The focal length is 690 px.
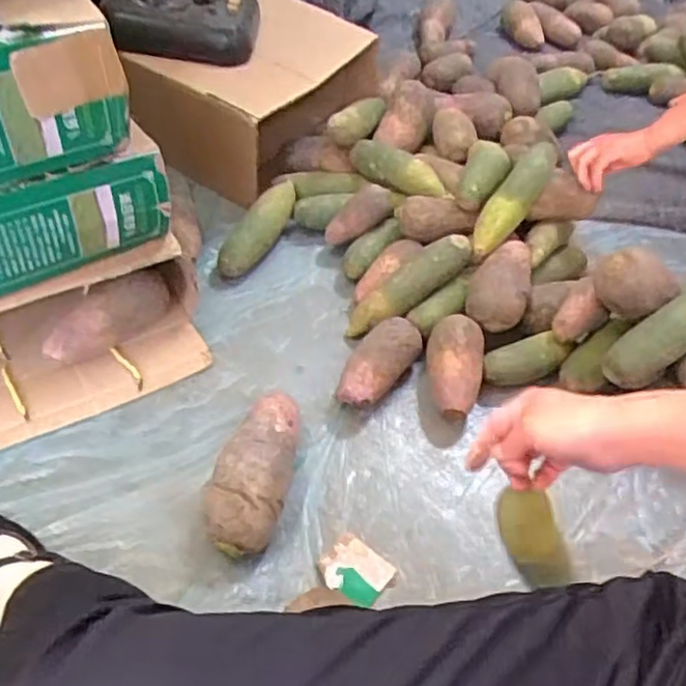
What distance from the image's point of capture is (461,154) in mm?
1126

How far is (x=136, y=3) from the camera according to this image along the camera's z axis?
1.10 metres

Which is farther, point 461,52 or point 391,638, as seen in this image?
point 461,52

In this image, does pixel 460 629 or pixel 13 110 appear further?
pixel 13 110

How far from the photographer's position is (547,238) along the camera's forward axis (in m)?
1.04

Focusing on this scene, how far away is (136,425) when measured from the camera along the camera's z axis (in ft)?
2.77

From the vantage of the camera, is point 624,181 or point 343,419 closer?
point 343,419

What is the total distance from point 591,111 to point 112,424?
3.814 ft

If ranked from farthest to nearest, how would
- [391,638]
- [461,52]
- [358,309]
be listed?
[461,52]
[358,309]
[391,638]

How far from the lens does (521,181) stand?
0.98 metres

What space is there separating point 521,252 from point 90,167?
0.56 metres

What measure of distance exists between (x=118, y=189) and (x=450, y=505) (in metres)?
0.52

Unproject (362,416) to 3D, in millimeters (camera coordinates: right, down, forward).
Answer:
(24, 93, 883)

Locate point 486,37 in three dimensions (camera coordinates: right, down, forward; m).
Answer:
(0.336, -0.714, 1.619)

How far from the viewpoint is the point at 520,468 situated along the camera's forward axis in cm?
56.0

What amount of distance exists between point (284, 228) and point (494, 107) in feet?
1.47

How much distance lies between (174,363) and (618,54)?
124.4cm

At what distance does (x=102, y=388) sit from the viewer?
880mm

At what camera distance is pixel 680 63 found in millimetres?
1536

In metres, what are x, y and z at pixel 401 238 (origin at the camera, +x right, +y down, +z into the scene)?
(0.087, -0.155, 1.031)

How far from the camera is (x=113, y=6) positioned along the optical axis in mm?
1070

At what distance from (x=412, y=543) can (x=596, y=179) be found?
59.9 cm

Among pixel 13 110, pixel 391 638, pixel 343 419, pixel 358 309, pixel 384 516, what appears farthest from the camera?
pixel 358 309
